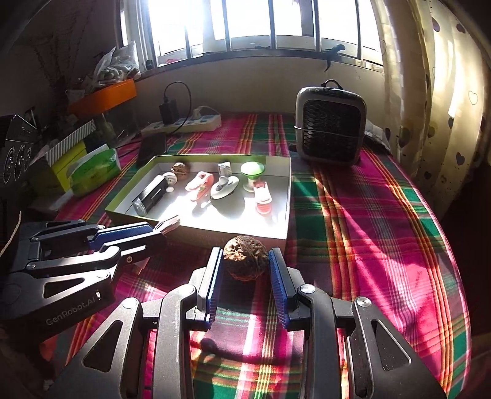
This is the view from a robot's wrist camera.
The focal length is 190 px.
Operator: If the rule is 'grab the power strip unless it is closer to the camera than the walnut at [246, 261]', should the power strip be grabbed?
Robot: yes
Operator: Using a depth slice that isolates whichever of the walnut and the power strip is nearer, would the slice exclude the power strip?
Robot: yes
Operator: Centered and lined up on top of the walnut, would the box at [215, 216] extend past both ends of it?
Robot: yes
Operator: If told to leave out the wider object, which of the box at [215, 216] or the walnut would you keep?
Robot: the walnut
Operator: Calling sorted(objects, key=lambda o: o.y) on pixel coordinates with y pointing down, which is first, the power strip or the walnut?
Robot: the power strip
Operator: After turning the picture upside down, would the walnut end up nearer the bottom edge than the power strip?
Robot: no
